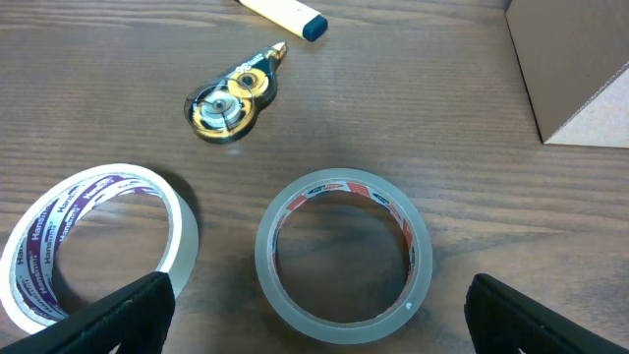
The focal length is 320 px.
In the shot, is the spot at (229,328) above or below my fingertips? below
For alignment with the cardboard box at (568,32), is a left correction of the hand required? nope
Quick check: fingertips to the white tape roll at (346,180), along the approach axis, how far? 9.7 cm
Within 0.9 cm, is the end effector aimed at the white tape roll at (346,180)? nope
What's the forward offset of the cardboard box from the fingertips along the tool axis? 13.5 cm
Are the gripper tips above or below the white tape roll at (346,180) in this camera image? below
